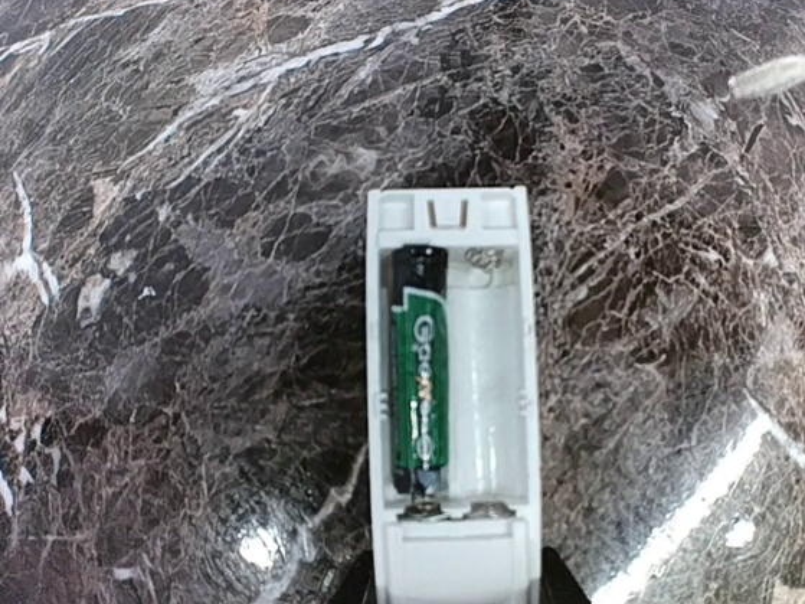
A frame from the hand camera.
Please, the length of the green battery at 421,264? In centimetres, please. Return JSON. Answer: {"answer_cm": 4.2}
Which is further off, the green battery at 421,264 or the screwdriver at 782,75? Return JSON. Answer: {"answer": "screwdriver"}
